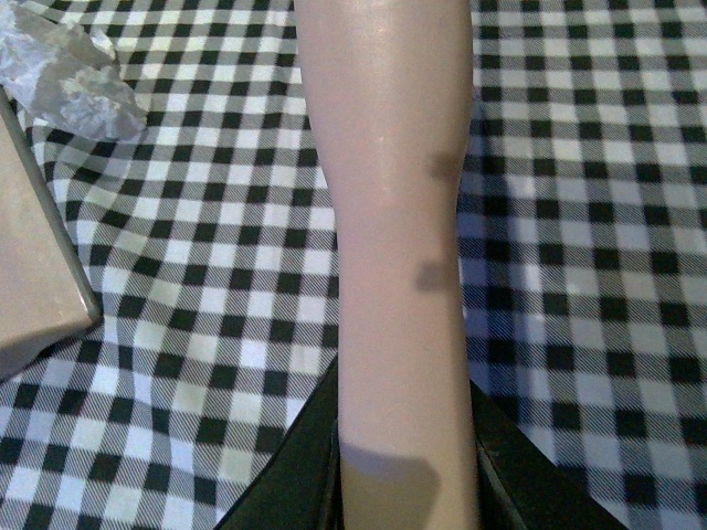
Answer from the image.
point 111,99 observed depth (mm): 207
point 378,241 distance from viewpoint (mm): 80
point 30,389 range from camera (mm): 176
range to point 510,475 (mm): 66
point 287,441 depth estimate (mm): 72
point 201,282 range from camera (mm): 184
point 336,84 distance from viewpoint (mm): 89
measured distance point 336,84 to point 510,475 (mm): 78
